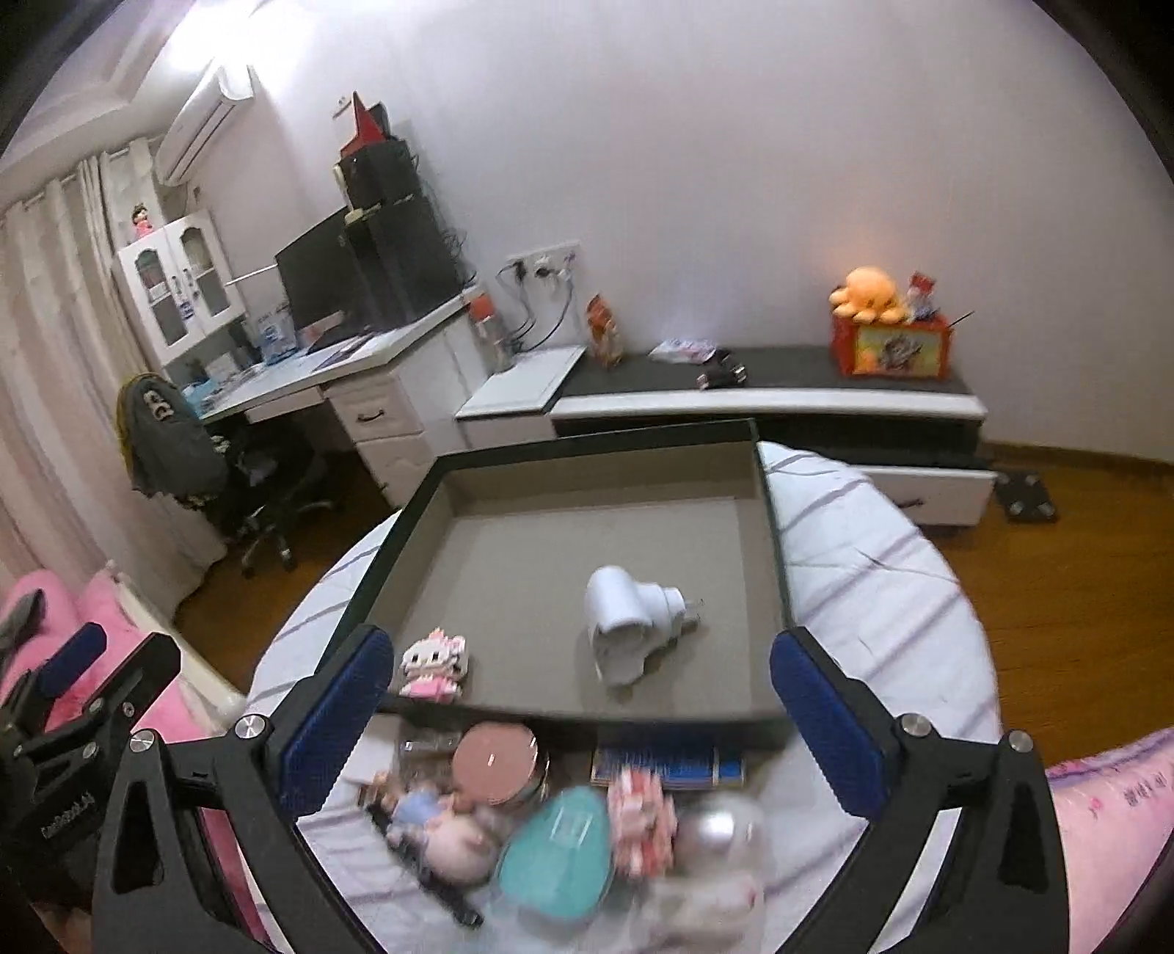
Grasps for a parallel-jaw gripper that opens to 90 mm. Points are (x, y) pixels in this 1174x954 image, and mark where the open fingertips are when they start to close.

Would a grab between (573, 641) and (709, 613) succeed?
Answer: Yes

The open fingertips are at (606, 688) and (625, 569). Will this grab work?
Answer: Yes

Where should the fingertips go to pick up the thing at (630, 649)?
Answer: [[575, 643], [704, 607]]

